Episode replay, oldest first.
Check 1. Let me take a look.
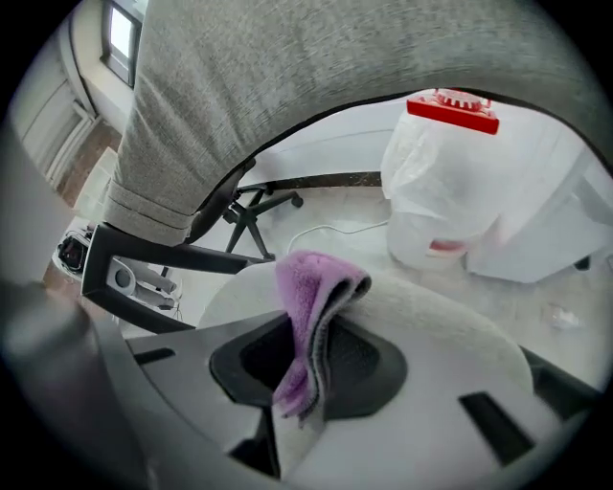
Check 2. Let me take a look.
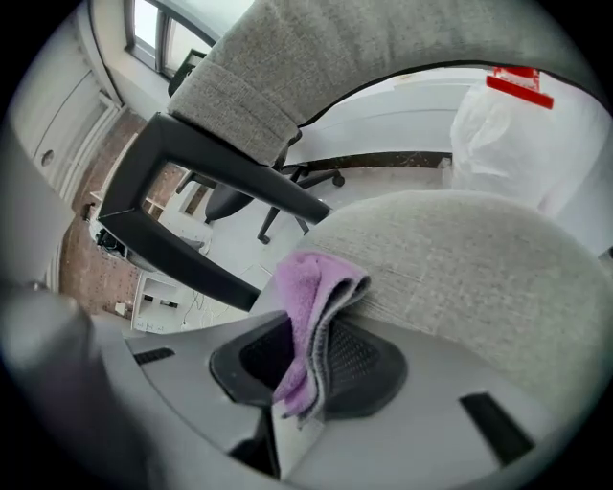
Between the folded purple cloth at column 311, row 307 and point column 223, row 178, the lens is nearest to the folded purple cloth at column 311, row 307.
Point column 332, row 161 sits 87 centimetres from the camera.
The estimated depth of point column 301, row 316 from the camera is 9 centimetres.
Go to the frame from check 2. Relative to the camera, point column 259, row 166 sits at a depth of 13 centimetres.
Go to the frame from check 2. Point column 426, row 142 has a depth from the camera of 44 centimetres.
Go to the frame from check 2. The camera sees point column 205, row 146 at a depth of 10 centimetres.
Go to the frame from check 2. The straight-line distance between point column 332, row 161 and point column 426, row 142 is 56 centimetres.
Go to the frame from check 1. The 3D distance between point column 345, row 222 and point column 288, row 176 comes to 50 centimetres.
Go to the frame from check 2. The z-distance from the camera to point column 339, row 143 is 71 centimetres.
